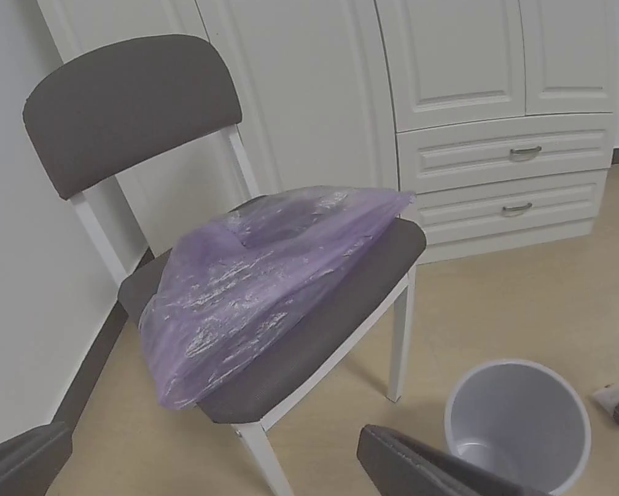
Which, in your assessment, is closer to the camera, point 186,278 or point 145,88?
point 186,278

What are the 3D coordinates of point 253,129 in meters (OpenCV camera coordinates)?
(-0.133, -0.310, 0.803)

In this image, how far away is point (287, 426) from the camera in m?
0.67

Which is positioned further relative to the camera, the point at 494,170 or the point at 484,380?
the point at 494,170

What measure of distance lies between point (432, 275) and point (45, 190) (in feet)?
4.08

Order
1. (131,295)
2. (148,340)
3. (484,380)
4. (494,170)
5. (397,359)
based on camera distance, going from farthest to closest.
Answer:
(494,170) → (397,359) → (484,380) → (131,295) → (148,340)

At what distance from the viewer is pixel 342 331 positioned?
0.34m

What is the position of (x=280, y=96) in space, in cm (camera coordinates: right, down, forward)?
(-5.7, -37.8, 76.4)

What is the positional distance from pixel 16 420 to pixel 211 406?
671 mm

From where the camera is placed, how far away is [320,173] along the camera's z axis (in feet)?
2.91

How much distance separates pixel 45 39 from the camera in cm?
76.5

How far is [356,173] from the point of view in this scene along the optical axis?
894 mm

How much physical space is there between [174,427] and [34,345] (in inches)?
17.29

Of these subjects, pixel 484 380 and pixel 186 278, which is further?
pixel 484 380

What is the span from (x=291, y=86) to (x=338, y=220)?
50.7cm

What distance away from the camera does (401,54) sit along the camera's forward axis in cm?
73.4

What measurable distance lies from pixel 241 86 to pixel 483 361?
2.924ft

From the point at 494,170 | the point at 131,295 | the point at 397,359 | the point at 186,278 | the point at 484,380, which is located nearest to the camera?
the point at 186,278

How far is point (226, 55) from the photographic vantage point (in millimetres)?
693

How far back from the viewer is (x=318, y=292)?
0.35m

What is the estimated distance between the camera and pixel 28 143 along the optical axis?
0.67 metres

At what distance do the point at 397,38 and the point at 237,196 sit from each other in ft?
1.93

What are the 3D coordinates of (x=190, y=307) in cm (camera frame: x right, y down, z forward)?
(-11.1, 5.7, 28.3)
